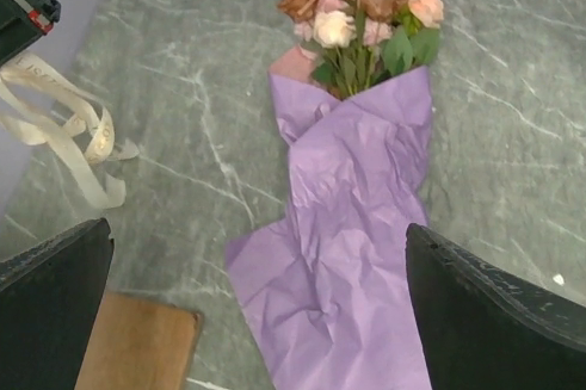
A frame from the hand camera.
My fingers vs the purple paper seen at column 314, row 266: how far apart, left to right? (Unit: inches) Right 1.5 inches
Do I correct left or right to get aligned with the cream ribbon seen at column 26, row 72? Left
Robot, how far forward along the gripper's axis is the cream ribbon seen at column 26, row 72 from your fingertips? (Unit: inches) 11.5 inches
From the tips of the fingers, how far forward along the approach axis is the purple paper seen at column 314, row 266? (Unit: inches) 5.8 inches
